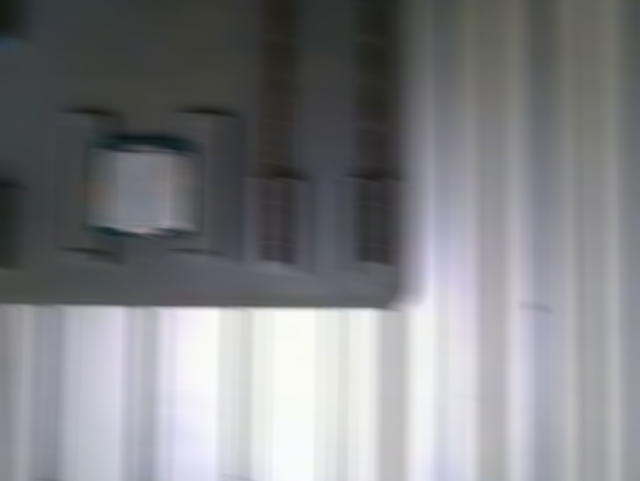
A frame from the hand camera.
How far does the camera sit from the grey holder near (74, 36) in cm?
About 25.4 centimeters from the camera.
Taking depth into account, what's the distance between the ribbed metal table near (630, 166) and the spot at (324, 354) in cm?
Around 14.4 centimeters, point to point.
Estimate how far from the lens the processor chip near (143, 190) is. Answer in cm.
Depth: 24.3 centimeters.
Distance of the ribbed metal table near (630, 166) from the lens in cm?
Its depth is about 25.6 centimeters.
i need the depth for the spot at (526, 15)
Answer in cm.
Depth: 25.3 centimeters.
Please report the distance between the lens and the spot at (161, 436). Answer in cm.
The camera is 26.5 centimeters from the spot at (161, 436).
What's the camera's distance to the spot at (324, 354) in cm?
26.1 centimeters, roughly.
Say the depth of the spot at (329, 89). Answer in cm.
Its depth is about 25.2 centimeters.
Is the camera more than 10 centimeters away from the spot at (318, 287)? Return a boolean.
true
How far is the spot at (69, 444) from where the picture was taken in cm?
Around 26.6 centimeters.
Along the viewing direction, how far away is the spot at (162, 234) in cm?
Approximately 24.5 centimeters.
